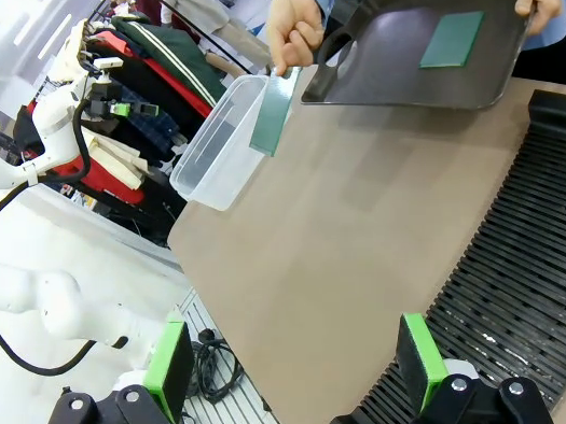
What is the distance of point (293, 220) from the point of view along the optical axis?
0.692m

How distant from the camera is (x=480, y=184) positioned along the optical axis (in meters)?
0.451

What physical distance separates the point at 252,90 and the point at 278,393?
0.746 meters

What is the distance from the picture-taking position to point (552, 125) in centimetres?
38.2

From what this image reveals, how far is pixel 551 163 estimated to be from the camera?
0.368 m

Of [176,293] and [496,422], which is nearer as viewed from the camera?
[496,422]

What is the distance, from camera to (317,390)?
483 millimetres

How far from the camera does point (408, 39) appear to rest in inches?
22.99

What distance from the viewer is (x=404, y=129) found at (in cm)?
59.5

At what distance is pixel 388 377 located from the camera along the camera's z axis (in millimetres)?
397

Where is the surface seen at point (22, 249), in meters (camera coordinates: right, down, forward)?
(-1.282, 0.179, 1.615)

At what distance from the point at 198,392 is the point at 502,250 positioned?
0.772m

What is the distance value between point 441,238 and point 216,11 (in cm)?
220.4

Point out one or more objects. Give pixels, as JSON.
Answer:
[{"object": "box", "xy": [218, 143]}, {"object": "held PCB", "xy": [272, 111]}]

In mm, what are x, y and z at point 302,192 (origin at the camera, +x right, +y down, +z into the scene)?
(35, -36, 713)

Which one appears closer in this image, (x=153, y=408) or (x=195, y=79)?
(x=153, y=408)

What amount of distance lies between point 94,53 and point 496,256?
179.3cm

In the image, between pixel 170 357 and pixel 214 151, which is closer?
pixel 170 357
